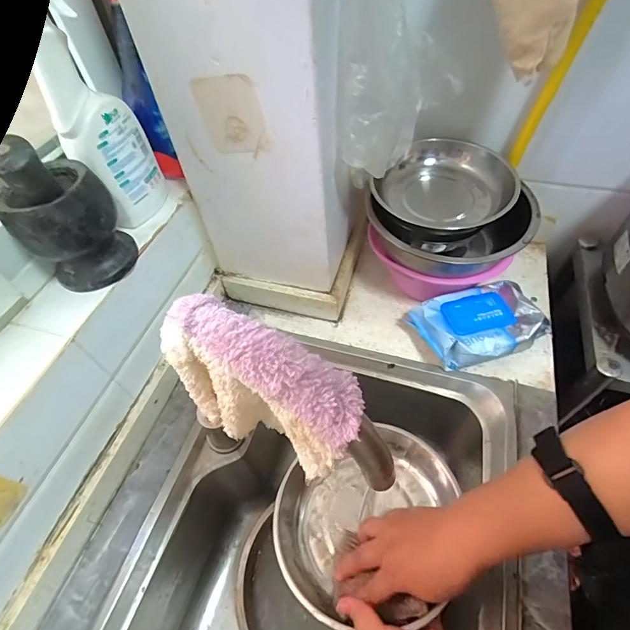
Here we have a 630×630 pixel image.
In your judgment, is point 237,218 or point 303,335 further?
point 303,335

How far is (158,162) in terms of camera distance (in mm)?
523

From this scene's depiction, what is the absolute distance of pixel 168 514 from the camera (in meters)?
0.50

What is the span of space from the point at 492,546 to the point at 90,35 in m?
0.67

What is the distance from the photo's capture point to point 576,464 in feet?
1.02

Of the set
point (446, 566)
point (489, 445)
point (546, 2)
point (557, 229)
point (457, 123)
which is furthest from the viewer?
point (557, 229)

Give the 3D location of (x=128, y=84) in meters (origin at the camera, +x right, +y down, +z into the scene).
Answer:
(-0.232, -0.289, 0.469)

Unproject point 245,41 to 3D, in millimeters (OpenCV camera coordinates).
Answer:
(-66, -260, 355)

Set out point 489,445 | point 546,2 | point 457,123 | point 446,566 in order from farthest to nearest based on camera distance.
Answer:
point 457,123
point 489,445
point 546,2
point 446,566

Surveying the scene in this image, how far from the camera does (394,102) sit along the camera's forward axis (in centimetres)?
47.3

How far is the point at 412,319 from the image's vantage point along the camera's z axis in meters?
0.62

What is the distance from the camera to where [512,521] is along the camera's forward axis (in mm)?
325

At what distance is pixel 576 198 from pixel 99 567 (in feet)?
2.93

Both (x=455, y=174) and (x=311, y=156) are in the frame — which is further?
(x=455, y=174)

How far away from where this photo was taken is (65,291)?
45.2 cm

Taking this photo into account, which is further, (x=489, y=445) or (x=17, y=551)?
(x=489, y=445)

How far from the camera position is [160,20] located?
36.0 cm

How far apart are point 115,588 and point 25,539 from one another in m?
0.11

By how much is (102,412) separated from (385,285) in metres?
0.48

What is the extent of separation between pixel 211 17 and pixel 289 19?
0.08 metres

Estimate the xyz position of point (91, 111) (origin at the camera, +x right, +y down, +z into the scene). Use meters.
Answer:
(-0.242, -0.221, 0.407)

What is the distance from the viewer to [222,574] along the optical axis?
615mm

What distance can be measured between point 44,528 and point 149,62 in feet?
1.71
